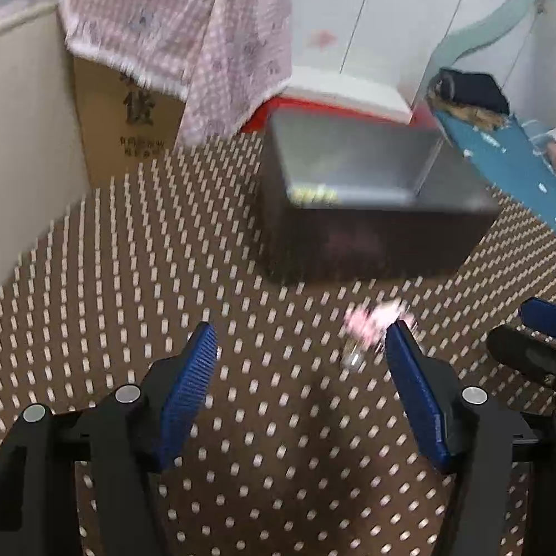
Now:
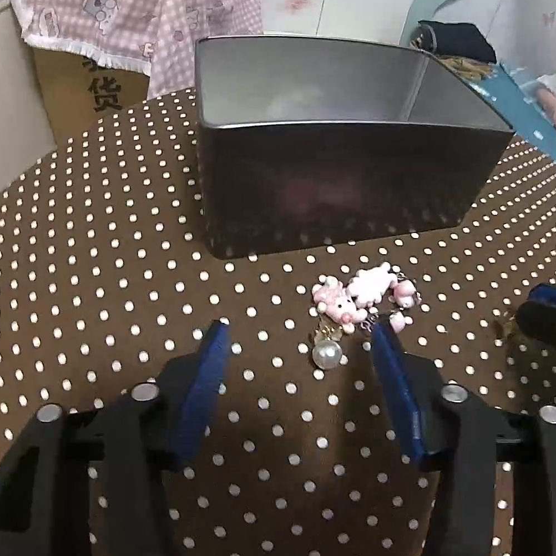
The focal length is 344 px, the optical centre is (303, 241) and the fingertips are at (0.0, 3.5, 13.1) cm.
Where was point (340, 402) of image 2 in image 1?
[356, 407]
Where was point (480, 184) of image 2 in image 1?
[476, 241]
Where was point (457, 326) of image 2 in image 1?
[444, 351]
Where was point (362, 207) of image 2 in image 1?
[383, 255]
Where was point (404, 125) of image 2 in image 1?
[419, 210]
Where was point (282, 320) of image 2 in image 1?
[318, 338]
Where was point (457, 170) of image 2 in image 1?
[455, 236]
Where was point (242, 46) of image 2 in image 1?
[299, 118]
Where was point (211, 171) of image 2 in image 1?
[279, 222]
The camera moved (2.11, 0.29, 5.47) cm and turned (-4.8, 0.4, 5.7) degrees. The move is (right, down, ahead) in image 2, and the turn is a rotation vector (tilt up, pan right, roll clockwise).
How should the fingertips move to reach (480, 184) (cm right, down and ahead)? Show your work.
Match in image 1: (476, 241)
Lens distortion: too large to triangulate
Depth by eye ≈ 16.1 cm
Right of the camera ≈ 9.3 cm
Down from the camera ≈ -3.0 cm
From the fingertips = (right, down, depth) − fingertips = (9.3, -3.0, 16.1) − (0.0, 3.5, 13.1) = (9.3, -6.5, 3.0) cm
Would closing now pinch that exact spot? no
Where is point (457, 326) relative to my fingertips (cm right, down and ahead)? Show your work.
Match in image 1: (444, 351)
Lens distortion: too large to triangulate
Depth by eye ≈ 14.4 cm
Right of the camera ≈ 7.1 cm
Down from the camera ≈ 3.9 cm
From the fingertips = (right, down, depth) − fingertips = (7.1, 3.9, 14.4) − (0.0, 3.5, 13.1) = (7.1, 0.4, 1.3) cm
Would closing now pinch that exact spot? no
